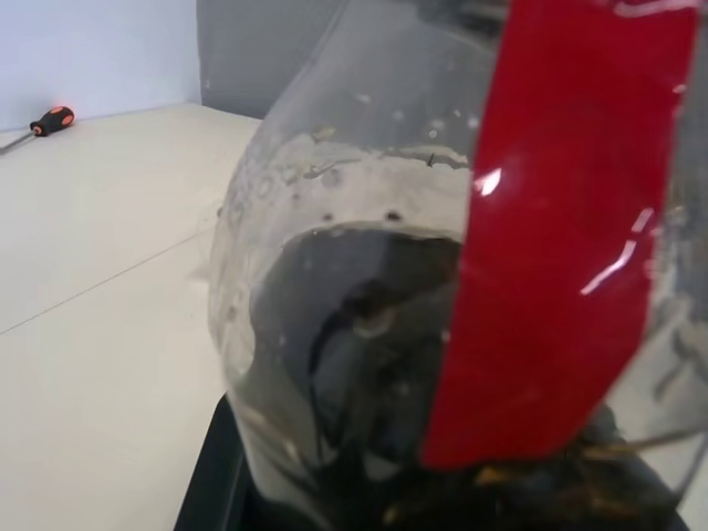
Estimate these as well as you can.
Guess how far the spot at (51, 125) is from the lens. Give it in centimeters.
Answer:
56.0 cm
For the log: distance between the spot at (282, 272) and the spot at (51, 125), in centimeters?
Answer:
57.3 cm
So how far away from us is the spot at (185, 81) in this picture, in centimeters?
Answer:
81.6 cm
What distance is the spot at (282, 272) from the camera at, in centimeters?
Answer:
16.2 cm
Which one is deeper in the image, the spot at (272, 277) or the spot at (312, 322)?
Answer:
the spot at (272, 277)
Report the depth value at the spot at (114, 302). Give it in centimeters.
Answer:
30.1 cm
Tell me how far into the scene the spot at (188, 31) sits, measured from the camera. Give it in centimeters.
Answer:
79.0 cm
